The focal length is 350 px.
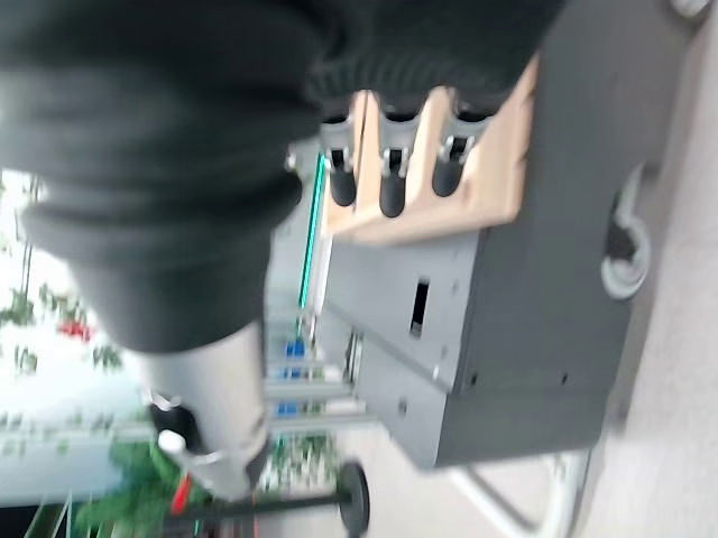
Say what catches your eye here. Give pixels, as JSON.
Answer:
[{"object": "crate", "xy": [494, 181]}]

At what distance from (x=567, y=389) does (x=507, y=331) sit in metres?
0.149

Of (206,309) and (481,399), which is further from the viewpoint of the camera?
(481,399)

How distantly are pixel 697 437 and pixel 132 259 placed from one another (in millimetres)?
705

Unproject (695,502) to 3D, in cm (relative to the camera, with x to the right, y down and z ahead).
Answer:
(48.3, 29.7, 47.2)

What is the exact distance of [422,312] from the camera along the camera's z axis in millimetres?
496

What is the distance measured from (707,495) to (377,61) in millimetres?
702

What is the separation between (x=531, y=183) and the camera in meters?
0.420

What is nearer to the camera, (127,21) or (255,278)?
(127,21)

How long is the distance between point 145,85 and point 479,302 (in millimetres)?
423

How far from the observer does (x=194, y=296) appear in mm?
72

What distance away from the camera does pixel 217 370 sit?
87 mm

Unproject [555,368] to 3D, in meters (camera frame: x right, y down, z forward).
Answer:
(0.288, 0.111, 0.480)

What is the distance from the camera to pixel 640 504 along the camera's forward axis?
1.760 feet

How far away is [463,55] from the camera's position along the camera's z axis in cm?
6.9

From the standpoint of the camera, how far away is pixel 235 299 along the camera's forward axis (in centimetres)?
7.7

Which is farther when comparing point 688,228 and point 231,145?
point 688,228

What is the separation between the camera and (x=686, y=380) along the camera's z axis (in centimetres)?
49.9
